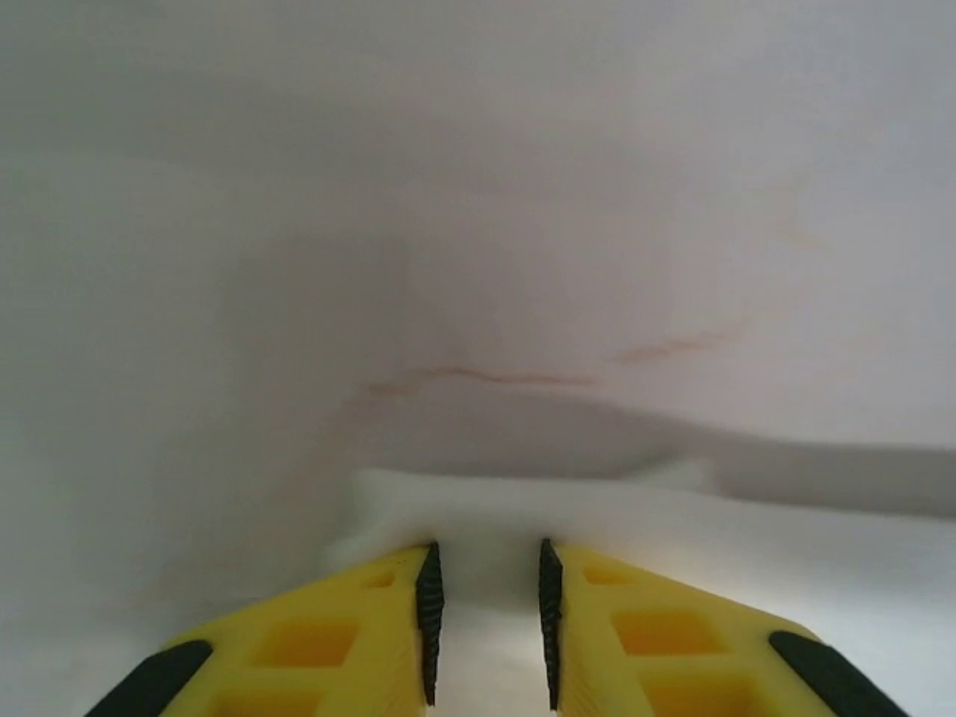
The white t-shirt at (628, 516) is located 3.4 centimeters from the end effector's fingertips.
